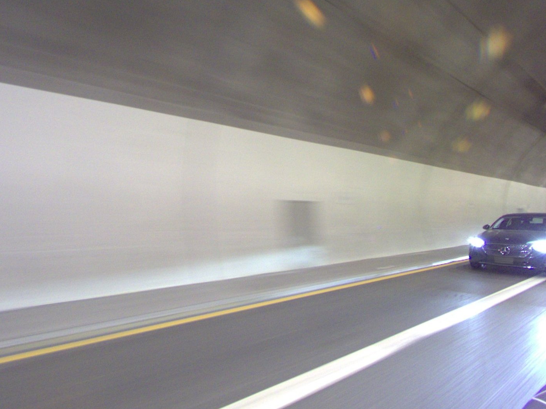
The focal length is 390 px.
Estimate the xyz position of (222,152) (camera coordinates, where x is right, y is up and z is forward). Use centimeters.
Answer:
(-102, 101, 774)

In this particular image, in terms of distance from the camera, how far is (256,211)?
850cm

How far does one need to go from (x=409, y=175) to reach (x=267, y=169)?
6.81 meters

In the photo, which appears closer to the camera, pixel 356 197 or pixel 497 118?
pixel 356 197

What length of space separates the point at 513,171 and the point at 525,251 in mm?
13778

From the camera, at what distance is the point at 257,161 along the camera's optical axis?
8.49 meters

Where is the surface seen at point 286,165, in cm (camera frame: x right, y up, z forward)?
(32, 88, 917)

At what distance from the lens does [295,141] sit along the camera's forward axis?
362 inches

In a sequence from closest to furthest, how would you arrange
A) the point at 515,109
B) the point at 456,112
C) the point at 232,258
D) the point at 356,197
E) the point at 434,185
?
the point at 232,258 < the point at 356,197 < the point at 456,112 < the point at 434,185 < the point at 515,109

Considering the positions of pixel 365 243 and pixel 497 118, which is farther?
pixel 497 118

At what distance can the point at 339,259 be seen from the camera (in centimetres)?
1025

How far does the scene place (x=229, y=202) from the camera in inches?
313

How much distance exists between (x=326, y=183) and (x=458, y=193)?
355 inches

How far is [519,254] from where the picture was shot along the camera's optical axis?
963 centimetres

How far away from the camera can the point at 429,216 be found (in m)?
14.8

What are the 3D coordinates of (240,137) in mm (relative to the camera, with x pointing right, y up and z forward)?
(-676, 1342, 7995)

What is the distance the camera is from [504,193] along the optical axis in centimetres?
2114

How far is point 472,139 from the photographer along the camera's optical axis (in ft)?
52.2

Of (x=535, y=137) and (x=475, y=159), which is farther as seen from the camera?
(x=535, y=137)

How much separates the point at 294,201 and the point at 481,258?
16.3 feet

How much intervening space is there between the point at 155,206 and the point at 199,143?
148cm

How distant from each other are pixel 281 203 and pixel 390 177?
5.07 m

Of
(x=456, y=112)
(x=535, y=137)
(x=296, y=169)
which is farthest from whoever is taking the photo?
(x=535, y=137)
